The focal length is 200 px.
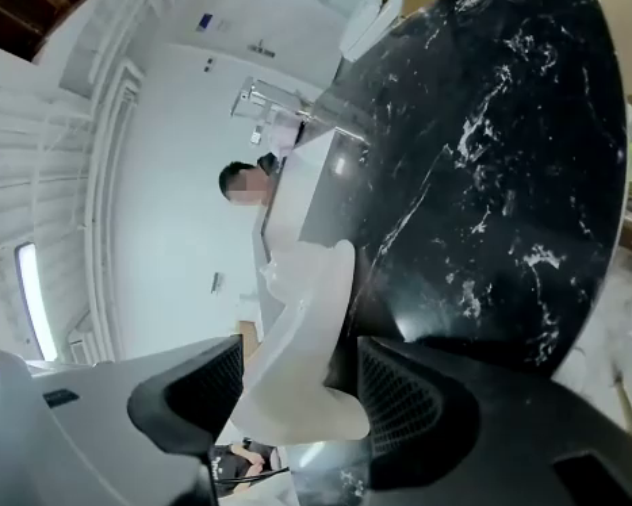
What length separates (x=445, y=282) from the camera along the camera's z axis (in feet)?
0.30

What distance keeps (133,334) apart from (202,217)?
87.79 inches

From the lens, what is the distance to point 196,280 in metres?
2.44

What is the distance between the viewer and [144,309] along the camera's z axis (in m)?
2.28

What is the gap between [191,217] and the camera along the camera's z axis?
2160 mm

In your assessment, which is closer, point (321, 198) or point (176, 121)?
point (321, 198)

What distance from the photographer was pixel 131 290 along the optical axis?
2146 millimetres

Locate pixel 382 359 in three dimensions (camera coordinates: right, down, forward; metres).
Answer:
(0.027, 0.043, 0.078)

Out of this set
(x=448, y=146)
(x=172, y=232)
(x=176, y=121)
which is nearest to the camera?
(x=448, y=146)

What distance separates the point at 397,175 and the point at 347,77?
0.869 ft

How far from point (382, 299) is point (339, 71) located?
3034mm

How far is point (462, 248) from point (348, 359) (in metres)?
0.11

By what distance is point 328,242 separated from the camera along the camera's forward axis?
0.21 m

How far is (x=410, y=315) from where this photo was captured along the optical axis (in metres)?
0.11

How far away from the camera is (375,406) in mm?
78

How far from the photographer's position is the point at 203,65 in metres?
1.57

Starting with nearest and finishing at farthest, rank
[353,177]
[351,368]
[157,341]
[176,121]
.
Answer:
[351,368] < [353,177] < [176,121] < [157,341]

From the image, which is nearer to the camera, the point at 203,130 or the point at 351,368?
the point at 351,368

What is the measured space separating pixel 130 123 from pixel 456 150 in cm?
297.9

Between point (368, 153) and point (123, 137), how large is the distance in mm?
2902

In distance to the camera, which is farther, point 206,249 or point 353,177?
point 206,249

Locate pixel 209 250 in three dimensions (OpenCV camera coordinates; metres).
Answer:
(-1.343, -0.012, 2.367)

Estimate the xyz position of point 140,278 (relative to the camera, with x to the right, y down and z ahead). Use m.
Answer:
(-2.308, 0.372, 2.147)
